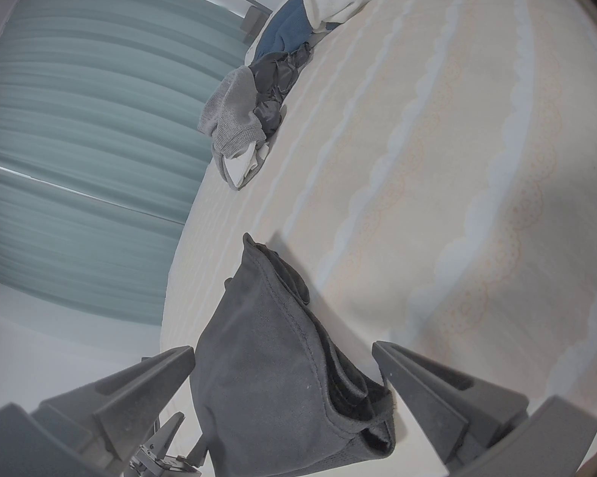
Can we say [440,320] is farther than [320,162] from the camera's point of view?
No

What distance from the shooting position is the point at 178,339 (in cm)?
52.6

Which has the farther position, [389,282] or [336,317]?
[336,317]

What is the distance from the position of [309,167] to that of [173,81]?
59.70 inches

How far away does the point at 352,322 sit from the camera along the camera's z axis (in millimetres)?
121

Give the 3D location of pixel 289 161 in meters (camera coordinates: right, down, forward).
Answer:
(-0.011, -0.101, 0.253)

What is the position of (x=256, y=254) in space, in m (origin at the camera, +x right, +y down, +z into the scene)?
(-0.040, 0.015, 0.186)

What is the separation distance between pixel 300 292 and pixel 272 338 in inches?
1.82

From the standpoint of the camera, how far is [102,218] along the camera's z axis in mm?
1186

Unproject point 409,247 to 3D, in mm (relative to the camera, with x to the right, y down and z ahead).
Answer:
(65, 5, 107)

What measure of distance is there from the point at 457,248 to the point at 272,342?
14.7 cm

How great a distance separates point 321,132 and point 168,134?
4.858ft

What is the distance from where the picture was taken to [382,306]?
10.9cm

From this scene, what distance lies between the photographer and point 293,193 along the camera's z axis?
0.22m

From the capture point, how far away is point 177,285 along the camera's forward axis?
2.610 ft

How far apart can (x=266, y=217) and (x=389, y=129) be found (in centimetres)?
17.4

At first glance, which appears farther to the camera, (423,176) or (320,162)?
(320,162)

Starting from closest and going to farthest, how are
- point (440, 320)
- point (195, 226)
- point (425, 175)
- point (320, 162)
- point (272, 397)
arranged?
point (440, 320) < point (425, 175) < point (272, 397) < point (320, 162) < point (195, 226)

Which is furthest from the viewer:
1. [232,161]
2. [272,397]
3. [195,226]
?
[195,226]

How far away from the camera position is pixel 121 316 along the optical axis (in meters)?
1.73

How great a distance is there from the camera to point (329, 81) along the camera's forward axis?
23.4 cm

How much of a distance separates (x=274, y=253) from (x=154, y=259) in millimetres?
1962

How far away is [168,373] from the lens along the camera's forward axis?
0.06m
